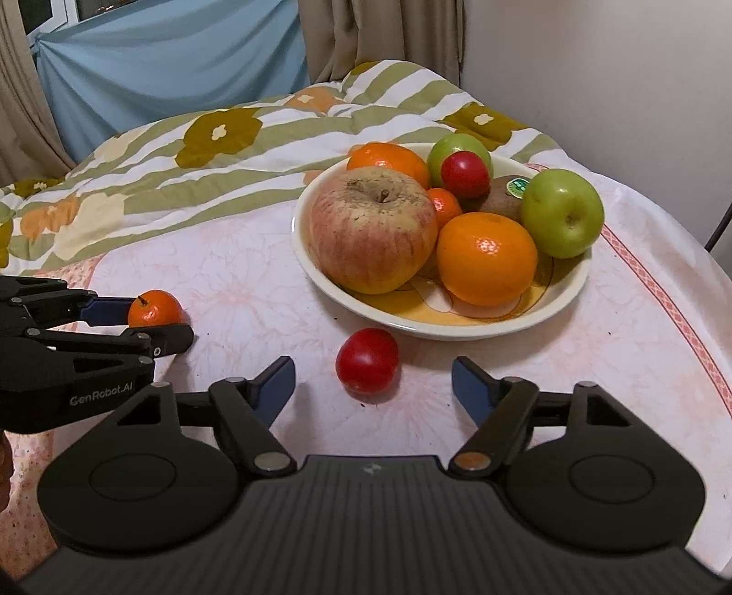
Question: In the actual world, the mandarin located at (x=154, y=308) is how far from the bowl located at (x=458, y=327)? Tell me briefly.
Answer: Straight line: 174 mm.

Question: In the actual world, the half-hidden tomato located at (x=367, y=360) is how far from the rumpled quilt located at (x=206, y=151)? Tell me briefly.
Answer: Straight line: 818 mm.

Question: In the actual world, the surface at (x=573, y=370) is how far from the surface at (x=543, y=96)? Tell me briefly.
Answer: Straight line: 1048 mm.

Question: In the actual world, the surface at (x=425, y=215) is how far from the surface at (x=445, y=309)? Tell me briefly.
Answer: Straight line: 58 mm.

